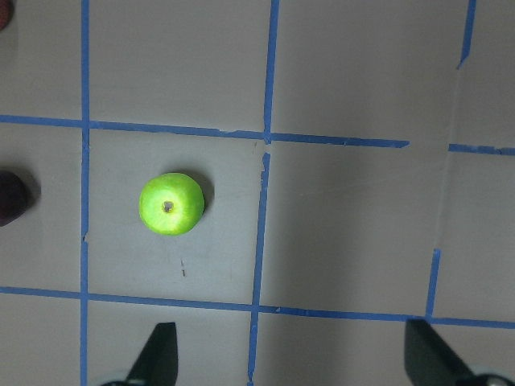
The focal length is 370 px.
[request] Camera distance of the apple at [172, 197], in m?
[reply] 0.431
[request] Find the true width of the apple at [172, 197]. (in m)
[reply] 0.075
